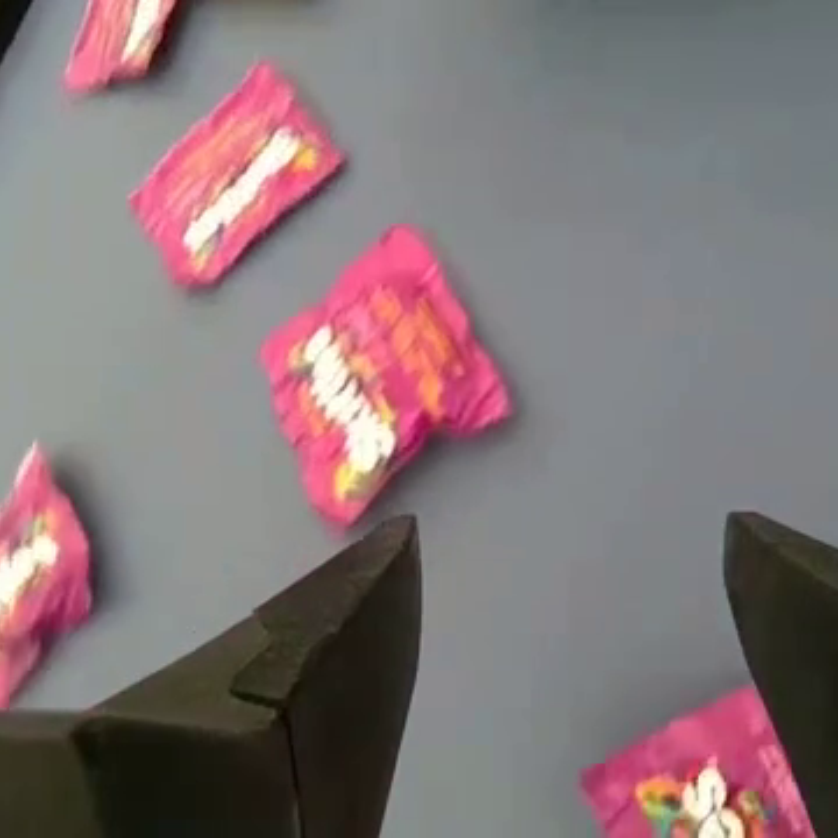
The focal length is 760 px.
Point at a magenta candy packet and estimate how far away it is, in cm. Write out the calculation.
Pixel: (252, 159)
Endpoints: (158, 245), (307, 108)
Size in the image = √((307 - 158)² + (245 - 108)²) = 202 px
True size ≈ 8.1 cm
Distance from the camera = focal length × true size / size in the image = 760 × 8.1 / 202 = 30.5 cm
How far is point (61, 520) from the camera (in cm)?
26.6
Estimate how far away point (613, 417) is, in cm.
21.1
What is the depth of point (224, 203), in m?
0.29
